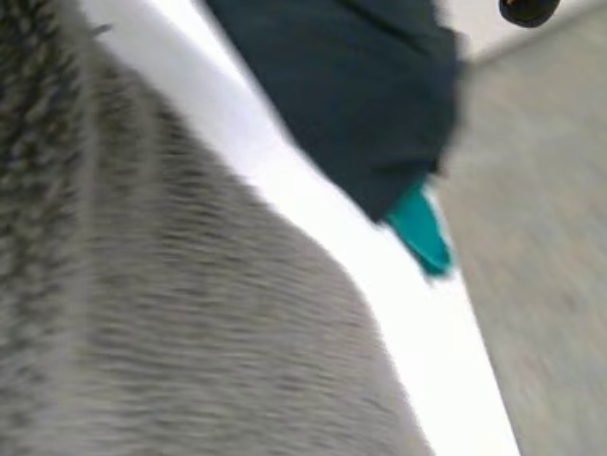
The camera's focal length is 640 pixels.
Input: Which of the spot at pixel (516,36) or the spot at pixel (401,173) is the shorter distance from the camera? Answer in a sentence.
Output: The spot at pixel (401,173) sits closer.
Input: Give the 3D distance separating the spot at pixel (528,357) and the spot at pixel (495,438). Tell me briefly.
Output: 0.128 m or so.
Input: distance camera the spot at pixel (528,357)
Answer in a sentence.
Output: The camera is 0.704 m from the spot at pixel (528,357).
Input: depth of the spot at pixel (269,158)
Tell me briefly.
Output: Depth: 0.401 m.
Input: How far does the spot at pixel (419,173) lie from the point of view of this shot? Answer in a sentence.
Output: I'd estimate 0.508 m.
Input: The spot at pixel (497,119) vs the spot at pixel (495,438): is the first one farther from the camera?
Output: Yep
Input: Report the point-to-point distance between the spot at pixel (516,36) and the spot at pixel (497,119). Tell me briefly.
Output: Approximately 0.122 m.
